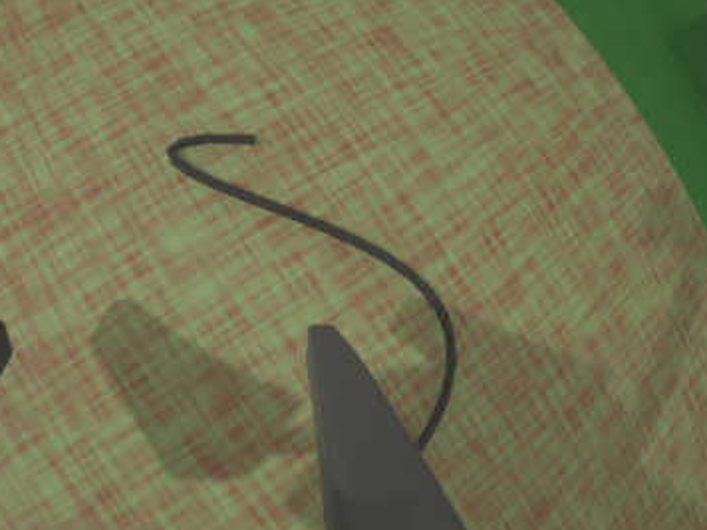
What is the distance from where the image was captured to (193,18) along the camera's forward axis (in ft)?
0.765

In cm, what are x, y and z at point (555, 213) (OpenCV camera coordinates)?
(11.1, -2.8, 26.9)

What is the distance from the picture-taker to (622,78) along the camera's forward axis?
65.23 inches

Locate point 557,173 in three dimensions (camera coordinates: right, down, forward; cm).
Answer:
(11.6, -5.1, 27.6)

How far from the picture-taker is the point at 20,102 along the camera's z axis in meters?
0.199

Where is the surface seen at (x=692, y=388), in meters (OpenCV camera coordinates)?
(0.222, 0.074, 0.279)

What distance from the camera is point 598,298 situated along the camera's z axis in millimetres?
266

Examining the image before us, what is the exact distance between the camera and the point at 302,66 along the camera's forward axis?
244 millimetres

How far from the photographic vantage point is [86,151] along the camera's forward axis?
203 millimetres

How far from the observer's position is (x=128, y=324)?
0.635 ft

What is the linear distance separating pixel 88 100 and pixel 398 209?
0.154 m

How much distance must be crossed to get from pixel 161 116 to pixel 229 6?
7.5cm

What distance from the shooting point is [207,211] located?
0.701 feet

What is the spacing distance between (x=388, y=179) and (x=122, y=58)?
0.142 meters

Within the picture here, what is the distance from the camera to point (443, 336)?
23.3 cm
